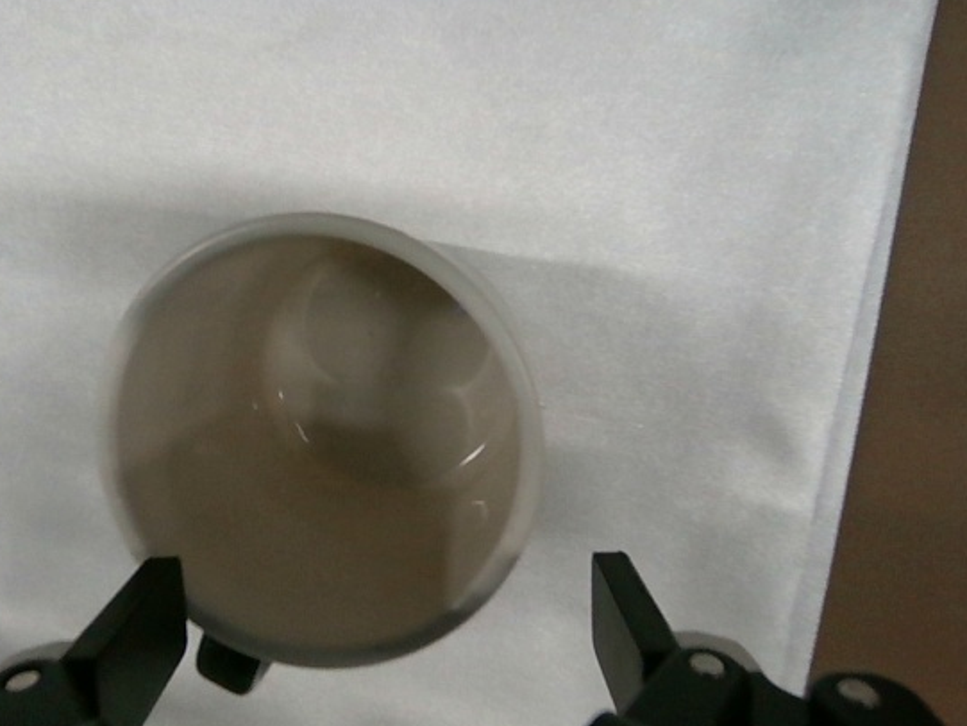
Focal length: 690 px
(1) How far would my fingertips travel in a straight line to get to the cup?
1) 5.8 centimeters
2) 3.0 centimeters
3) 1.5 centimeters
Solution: 1)
